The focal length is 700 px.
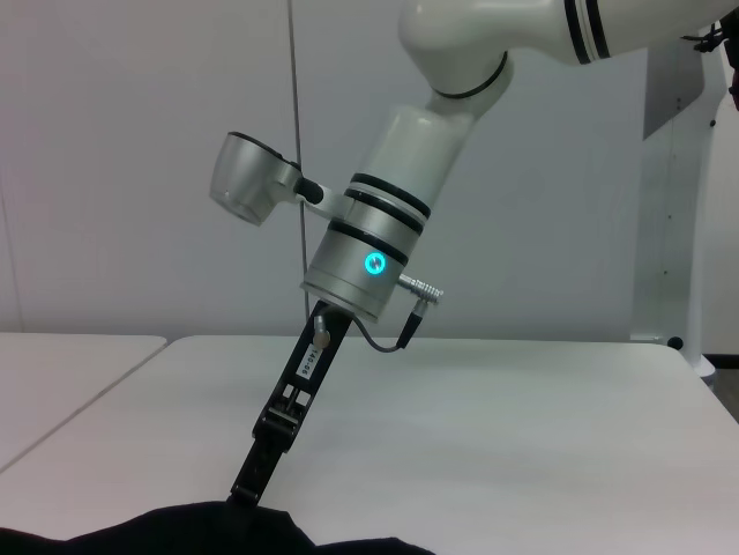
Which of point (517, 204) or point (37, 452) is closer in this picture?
point (37, 452)

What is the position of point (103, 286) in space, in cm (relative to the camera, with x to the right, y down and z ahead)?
(-32.6, 0.6, 89.5)

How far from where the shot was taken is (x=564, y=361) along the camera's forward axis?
738 millimetres

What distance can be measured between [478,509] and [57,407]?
0.415 metres

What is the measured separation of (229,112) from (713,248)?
6.120 feet

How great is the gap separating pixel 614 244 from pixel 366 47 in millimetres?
356

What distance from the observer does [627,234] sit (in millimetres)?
800

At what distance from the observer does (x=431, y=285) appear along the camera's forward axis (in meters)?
0.842

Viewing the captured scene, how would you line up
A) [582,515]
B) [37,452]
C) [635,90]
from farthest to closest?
1. [635,90]
2. [37,452]
3. [582,515]

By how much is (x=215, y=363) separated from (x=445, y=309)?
0.276 m

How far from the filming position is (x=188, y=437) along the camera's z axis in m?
0.599

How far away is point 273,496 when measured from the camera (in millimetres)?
503

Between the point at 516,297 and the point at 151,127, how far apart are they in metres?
0.475

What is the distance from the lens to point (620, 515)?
463mm

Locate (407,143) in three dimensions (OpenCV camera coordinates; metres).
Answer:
(0.029, -0.087, 0.445)

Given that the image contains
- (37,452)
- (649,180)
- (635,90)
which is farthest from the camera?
(649,180)

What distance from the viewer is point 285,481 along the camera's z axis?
1.712 feet

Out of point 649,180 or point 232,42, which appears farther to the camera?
point 649,180

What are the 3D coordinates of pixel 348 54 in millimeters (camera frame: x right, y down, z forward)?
(-15, -254, 790)

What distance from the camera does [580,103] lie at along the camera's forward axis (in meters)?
0.769

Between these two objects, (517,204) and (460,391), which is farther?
(517,204)

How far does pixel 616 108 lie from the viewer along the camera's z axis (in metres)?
0.766

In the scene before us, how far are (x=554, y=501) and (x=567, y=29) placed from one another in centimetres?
30.4
